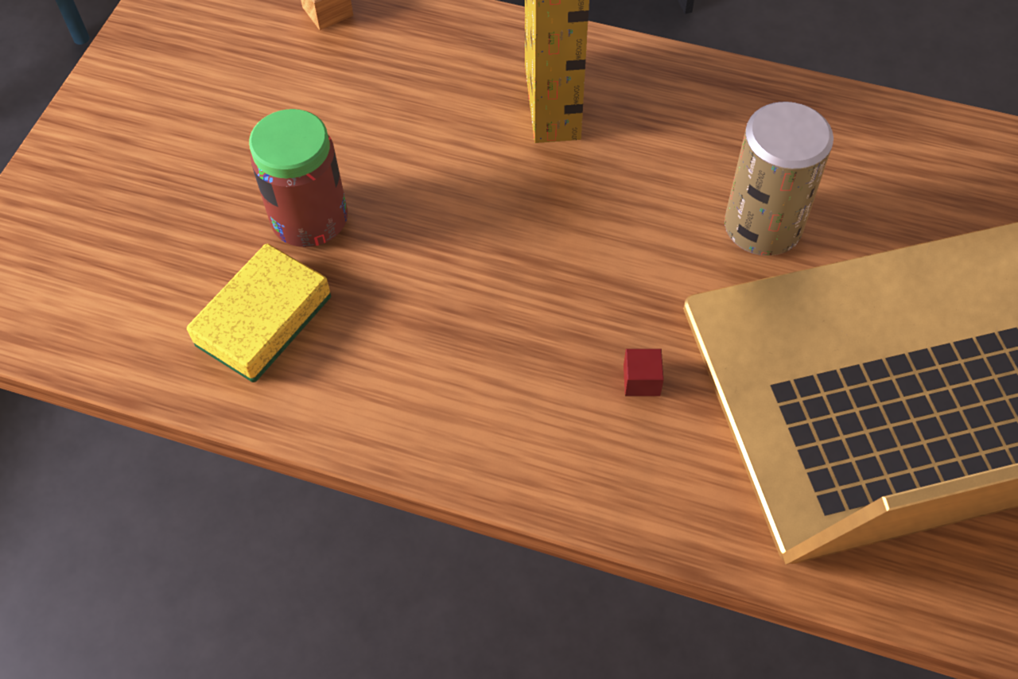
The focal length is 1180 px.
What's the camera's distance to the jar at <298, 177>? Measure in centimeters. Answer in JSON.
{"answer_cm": 91.5}

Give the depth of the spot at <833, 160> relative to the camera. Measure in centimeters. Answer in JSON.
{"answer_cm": 103.3}

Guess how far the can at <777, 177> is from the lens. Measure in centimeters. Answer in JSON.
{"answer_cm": 89.1}

